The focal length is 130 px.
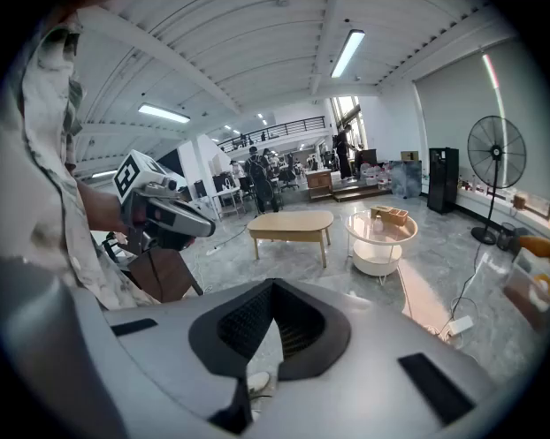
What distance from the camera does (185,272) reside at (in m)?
1.178

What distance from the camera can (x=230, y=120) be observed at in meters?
3.051

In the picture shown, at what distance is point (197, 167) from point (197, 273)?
410.1 cm

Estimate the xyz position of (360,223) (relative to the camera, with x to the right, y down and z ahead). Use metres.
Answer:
(0.796, 0.035, 1.128)

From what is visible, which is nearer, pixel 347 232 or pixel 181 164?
pixel 347 232

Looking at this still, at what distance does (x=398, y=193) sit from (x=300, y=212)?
9.145 ft

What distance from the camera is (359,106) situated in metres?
3.845

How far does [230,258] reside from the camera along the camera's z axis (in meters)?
1.929

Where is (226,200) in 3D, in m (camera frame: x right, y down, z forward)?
(-1.614, -0.650, 4.305)

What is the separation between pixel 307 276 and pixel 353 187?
9.836ft

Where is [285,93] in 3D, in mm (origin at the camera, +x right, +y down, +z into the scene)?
(261, -3218, 2629)

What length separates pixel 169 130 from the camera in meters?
2.766

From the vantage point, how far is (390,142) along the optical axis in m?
2.832

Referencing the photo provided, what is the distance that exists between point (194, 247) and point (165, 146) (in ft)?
12.118

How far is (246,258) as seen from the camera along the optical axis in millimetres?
1845

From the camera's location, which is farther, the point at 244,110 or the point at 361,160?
the point at 361,160

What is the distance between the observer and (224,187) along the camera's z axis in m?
3.739

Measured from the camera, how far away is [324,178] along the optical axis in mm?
3216

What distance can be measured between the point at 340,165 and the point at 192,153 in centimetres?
517.1

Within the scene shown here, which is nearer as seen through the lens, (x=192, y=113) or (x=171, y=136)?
(x=192, y=113)

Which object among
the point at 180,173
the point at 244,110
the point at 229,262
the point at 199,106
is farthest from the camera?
the point at 180,173

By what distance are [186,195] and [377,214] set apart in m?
5.345

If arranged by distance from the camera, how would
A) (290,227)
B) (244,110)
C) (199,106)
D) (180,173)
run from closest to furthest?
(290,227) < (199,106) < (244,110) < (180,173)
